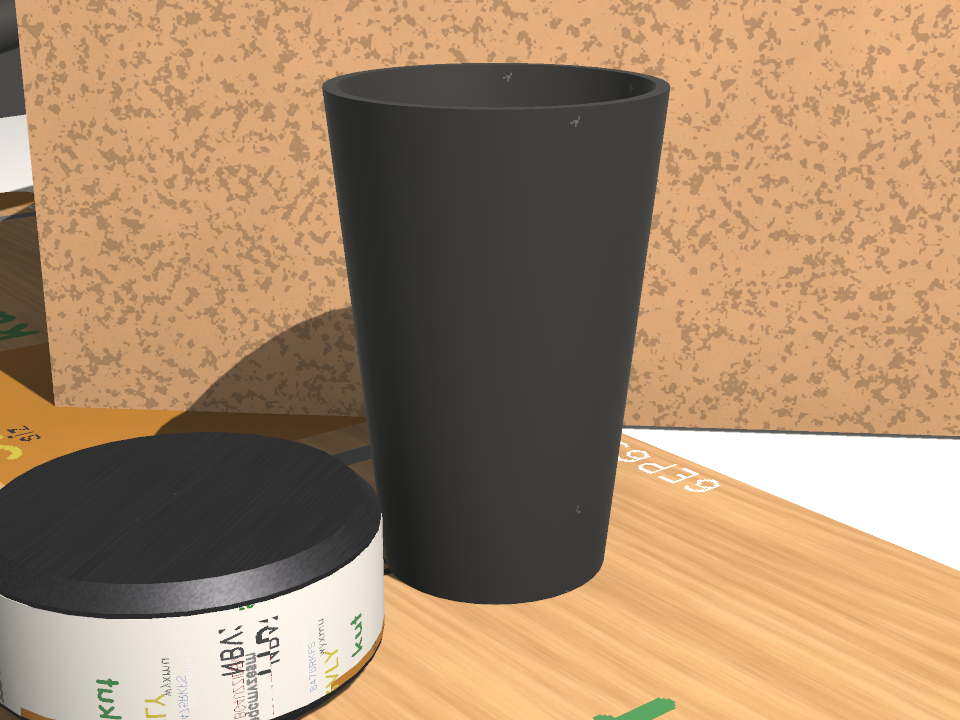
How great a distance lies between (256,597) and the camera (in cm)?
26.8

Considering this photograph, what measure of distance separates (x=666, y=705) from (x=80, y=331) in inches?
9.34

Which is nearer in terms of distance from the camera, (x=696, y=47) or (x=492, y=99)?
(x=492, y=99)

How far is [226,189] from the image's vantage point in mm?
428

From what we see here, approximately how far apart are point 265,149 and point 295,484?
0.147 metres

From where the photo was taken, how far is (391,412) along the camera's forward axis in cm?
32.2

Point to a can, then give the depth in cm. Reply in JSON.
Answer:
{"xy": [187, 580], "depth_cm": 26.6}

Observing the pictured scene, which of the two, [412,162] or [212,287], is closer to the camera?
[412,162]

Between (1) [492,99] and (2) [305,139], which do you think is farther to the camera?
(2) [305,139]

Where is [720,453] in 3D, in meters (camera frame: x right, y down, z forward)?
(0.070, 0.027, 0.422)

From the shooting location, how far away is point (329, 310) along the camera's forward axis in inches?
17.20

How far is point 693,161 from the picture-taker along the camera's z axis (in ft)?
1.354

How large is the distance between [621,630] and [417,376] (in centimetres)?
7.2

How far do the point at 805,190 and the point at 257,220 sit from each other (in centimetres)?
16.0

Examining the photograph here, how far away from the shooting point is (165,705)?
268 mm

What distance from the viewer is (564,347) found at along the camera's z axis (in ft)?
1.012

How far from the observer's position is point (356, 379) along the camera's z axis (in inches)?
17.45

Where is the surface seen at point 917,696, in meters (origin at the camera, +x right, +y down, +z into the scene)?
(0.089, 0.068, 0.294)
